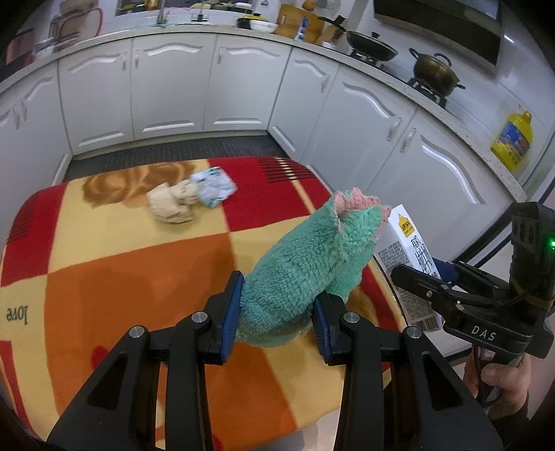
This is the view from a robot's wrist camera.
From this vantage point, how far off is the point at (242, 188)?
approx. 12.2 inches
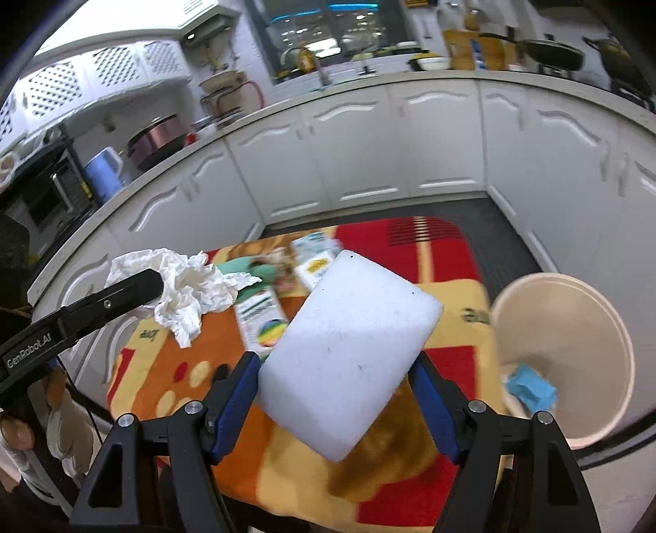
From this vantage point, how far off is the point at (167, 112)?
approx. 44.8 inches
